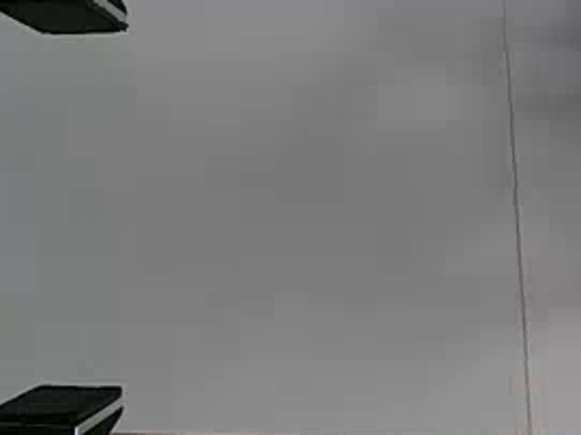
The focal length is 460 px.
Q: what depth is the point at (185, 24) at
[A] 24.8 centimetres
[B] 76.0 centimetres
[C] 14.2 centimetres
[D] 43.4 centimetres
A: [D]
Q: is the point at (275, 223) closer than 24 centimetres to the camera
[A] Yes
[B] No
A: [B]
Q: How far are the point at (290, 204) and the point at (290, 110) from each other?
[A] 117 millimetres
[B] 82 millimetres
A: [B]
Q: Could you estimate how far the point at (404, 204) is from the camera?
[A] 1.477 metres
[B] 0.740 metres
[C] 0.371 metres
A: [C]
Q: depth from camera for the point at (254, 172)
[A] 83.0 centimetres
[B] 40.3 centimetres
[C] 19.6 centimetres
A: [B]
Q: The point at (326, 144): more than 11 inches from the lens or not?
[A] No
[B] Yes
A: [B]
